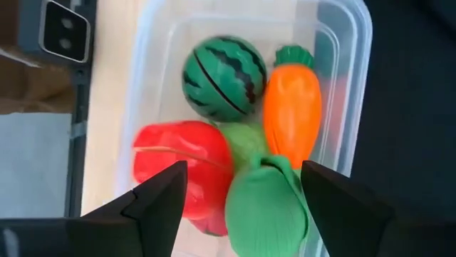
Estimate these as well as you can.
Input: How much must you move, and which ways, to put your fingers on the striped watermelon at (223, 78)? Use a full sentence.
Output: Reaching the striped watermelon at (223, 78) means the fingers travel 0.012 meters to the left, 0.037 meters up and 0.036 meters forward.
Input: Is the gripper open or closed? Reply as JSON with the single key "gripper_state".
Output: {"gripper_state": "open"}
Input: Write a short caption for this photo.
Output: Gripper over a bin of toy produce
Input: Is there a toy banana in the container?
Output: No, there isn't.
